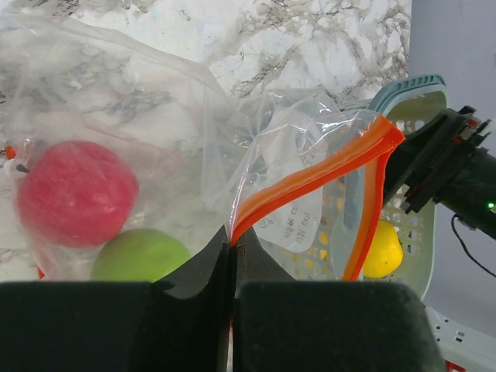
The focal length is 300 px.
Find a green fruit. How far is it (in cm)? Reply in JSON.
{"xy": [140, 255], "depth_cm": 21.4}
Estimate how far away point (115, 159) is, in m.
0.242
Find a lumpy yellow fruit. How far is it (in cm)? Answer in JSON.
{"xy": [384, 256], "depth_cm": 39.5}
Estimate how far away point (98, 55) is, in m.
0.258
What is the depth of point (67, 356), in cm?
2.9
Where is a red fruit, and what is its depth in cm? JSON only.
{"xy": [78, 194], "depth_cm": 21.0}
